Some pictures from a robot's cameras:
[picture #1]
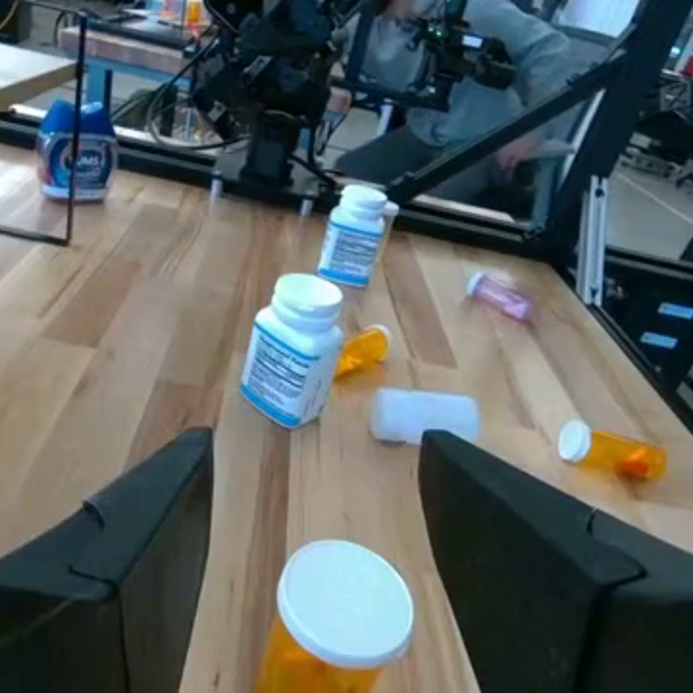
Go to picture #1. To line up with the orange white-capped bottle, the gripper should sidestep right.
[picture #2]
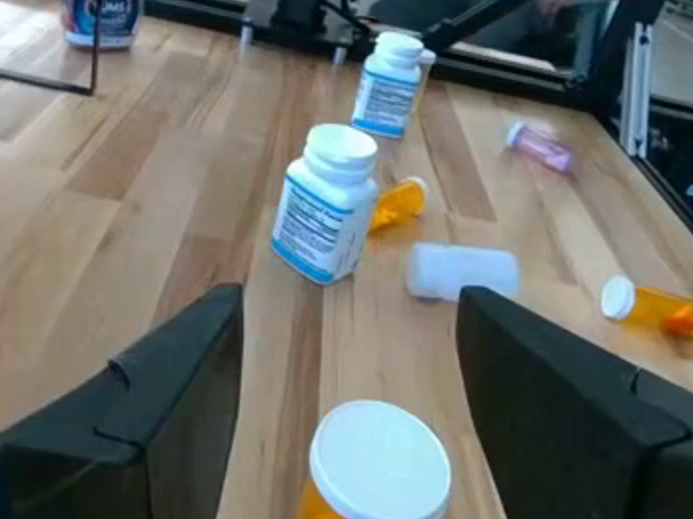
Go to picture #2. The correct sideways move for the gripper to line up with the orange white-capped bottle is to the right.
